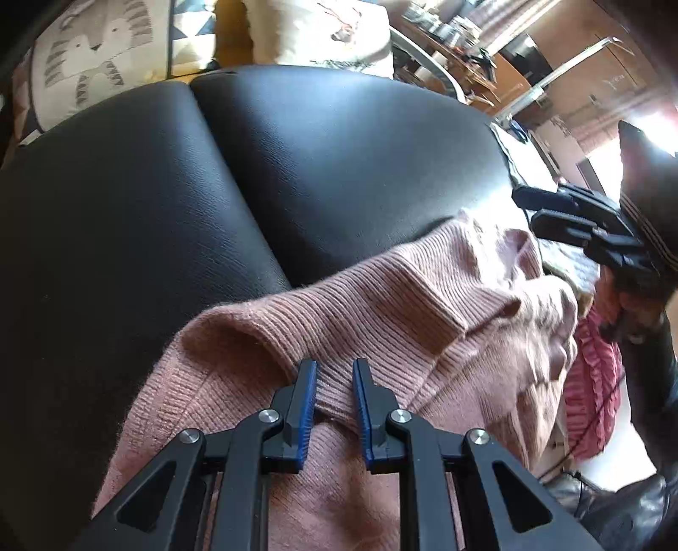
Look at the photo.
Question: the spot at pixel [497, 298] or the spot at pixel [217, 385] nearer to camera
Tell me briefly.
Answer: Looks like the spot at pixel [217, 385].

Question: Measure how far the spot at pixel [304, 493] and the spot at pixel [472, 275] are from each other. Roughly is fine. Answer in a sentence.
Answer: It's about 165 millimetres.

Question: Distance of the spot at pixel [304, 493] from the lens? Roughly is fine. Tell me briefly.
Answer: Maybe 89 millimetres.

